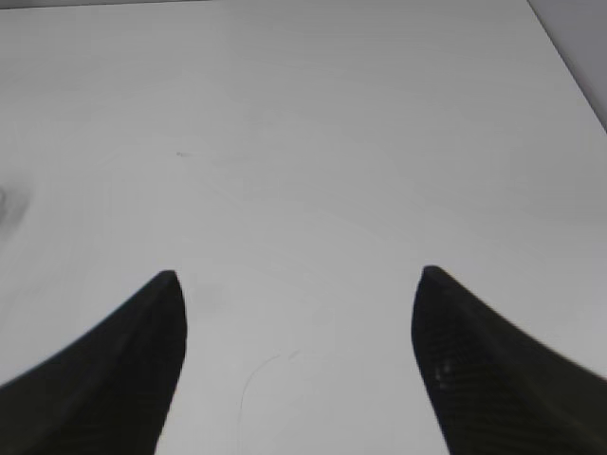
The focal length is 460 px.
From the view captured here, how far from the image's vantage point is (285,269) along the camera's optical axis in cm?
30.1

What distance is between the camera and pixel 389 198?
340mm

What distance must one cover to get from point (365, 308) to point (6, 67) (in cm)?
44.6

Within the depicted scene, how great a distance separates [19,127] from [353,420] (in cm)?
37.1

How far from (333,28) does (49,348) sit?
15.96 inches

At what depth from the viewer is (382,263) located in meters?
0.303

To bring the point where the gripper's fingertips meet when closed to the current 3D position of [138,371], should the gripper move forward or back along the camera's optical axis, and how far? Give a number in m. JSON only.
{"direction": "back", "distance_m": 0.033}

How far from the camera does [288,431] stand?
0.237m

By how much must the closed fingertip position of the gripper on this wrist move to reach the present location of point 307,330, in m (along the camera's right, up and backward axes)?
(0.002, -0.045, -0.151)

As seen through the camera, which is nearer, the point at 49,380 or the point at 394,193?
the point at 49,380

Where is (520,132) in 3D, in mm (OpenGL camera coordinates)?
(176, 64, -385)

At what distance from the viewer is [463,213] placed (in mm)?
328

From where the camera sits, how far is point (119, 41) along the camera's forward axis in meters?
0.510

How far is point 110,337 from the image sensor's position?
0.279 ft

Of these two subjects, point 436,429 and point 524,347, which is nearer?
point 524,347

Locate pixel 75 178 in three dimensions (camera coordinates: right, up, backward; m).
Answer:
(-0.179, 0.025, -0.365)

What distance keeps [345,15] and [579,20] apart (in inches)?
9.33

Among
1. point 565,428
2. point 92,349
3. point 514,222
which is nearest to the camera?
point 565,428

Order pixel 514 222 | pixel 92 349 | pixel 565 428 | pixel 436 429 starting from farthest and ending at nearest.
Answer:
pixel 514 222, pixel 436 429, pixel 92 349, pixel 565 428

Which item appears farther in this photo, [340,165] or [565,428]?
[340,165]

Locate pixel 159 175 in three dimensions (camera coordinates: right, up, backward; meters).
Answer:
(-0.114, 0.027, -0.365)

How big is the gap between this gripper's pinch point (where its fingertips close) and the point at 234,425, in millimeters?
150

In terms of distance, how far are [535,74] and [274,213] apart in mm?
290

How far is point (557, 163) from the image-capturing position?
359mm

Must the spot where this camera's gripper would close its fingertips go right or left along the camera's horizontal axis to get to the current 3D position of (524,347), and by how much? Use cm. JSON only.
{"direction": "right", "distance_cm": 4.0}

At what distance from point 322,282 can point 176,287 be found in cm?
19.1

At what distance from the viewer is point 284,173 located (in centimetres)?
36.2
